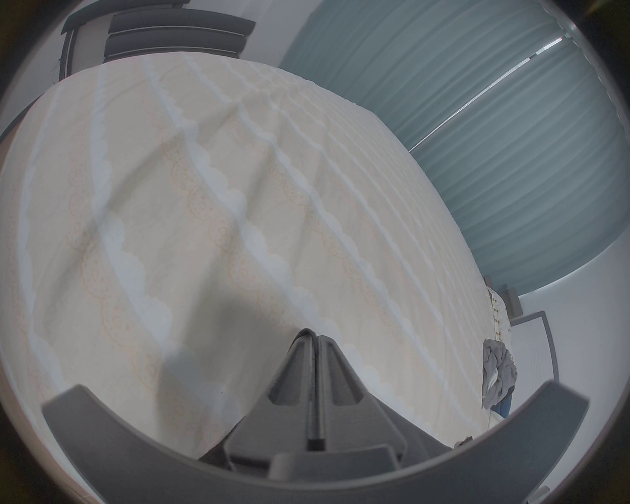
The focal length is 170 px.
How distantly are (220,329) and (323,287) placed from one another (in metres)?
0.08

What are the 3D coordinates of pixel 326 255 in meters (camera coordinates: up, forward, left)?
(-0.002, 0.143, -0.011)

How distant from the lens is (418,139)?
1.01 m

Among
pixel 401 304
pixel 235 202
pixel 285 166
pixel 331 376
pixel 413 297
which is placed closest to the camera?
pixel 331 376

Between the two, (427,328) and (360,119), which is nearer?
(427,328)

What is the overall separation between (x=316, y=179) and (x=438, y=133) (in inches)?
54.43

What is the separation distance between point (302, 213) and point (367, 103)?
156.3 centimetres

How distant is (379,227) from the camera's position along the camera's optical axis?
0.700 feet

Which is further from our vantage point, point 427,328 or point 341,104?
point 341,104

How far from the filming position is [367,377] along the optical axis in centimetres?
11.7

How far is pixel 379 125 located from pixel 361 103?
2.424 feet

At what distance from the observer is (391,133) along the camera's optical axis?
82.4cm

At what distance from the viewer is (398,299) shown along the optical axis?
0.18 meters

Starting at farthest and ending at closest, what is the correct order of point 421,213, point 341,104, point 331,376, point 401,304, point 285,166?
point 341,104, point 421,213, point 401,304, point 285,166, point 331,376

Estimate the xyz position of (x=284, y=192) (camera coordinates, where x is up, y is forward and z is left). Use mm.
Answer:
(52, 144, 25)

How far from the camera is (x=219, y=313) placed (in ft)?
0.27

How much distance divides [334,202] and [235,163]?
0.343ft

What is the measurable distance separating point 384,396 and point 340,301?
100 mm

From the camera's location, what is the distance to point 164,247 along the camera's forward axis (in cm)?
7.7

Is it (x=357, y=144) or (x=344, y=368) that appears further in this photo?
(x=357, y=144)

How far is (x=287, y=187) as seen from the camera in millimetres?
148

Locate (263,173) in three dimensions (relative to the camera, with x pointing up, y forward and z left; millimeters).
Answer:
(69, 138, 43)

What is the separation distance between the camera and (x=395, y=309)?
0.17m
